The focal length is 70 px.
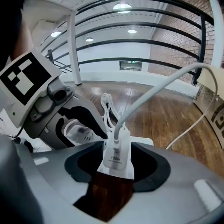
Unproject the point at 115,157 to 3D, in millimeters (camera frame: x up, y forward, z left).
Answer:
(-105, 135, -6)

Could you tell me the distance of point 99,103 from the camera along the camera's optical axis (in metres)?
0.33

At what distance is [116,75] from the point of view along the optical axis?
56.1 cm

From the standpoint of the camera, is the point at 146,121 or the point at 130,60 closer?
the point at 146,121

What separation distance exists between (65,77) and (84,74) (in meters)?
0.35

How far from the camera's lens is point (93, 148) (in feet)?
0.29

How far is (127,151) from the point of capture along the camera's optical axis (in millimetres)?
143

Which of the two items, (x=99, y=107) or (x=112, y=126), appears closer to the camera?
(x=112, y=126)

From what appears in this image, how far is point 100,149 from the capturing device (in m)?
0.10

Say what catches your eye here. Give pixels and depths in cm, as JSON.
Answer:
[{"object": "white charger", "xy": [116, 153], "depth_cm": 14.2}]

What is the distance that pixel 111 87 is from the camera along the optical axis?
46.3cm

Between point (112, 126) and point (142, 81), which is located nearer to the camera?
point (112, 126)

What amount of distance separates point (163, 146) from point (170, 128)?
0.265ft

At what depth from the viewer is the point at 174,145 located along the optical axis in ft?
0.44

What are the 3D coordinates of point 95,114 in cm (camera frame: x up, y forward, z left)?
(-0.6, 15.0, 3.7)

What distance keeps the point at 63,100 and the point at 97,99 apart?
0.834 feet

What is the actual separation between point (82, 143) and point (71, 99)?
0.12 metres

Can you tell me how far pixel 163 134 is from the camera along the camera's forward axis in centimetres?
17.0
